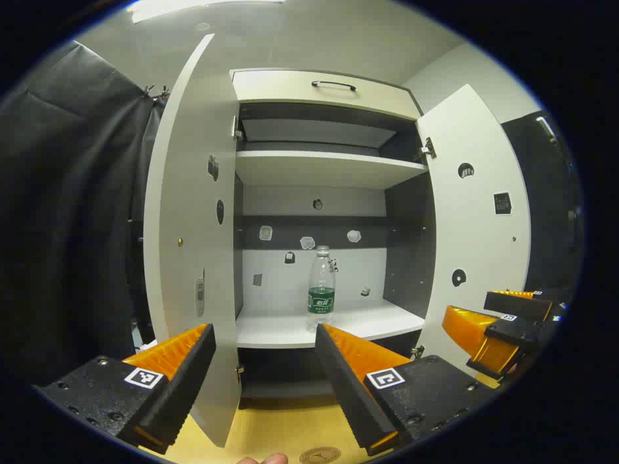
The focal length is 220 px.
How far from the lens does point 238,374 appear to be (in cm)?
34.0

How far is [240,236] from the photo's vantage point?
59.0 cm

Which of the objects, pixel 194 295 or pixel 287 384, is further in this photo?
pixel 287 384

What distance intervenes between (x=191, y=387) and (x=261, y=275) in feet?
1.923

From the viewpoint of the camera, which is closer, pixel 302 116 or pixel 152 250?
pixel 152 250

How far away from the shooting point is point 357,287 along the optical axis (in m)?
0.704

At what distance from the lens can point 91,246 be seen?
0.383m

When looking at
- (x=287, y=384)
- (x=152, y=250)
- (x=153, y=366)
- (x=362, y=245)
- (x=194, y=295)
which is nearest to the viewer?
(x=153, y=366)

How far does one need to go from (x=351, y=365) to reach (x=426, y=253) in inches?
20.02

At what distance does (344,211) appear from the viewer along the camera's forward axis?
2.305 feet

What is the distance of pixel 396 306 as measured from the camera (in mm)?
615

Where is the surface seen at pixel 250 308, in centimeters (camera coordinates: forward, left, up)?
(60.7, 17.9, -27.8)

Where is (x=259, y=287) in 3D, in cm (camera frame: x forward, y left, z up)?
(64.0, 15.6, -20.4)

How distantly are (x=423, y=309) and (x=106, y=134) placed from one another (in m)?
1.162

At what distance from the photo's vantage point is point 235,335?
0.342 m

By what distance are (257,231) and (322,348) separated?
1.808 ft

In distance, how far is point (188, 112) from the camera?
147 millimetres

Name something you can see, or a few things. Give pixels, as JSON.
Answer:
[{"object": "coaster", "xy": [320, 455]}]
